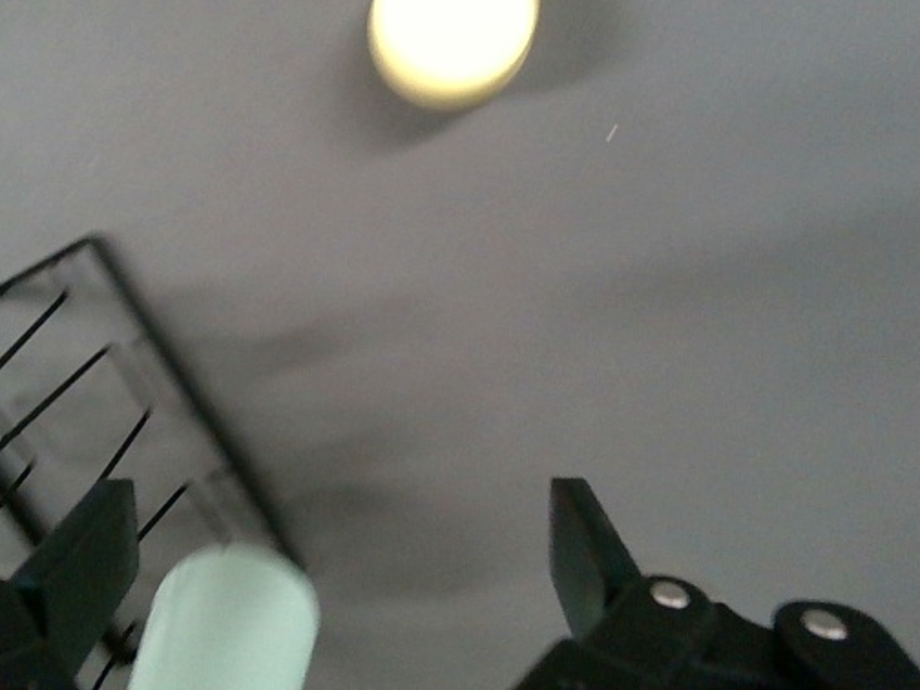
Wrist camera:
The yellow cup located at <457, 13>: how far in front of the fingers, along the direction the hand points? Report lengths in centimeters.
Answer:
Estimated 9.9 cm.
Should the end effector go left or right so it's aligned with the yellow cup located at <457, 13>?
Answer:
Right for the yellow cup located at <457, 13>.
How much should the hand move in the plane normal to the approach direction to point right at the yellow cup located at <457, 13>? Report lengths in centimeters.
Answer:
Move the gripper 4.0 cm right and 13.4 cm up.
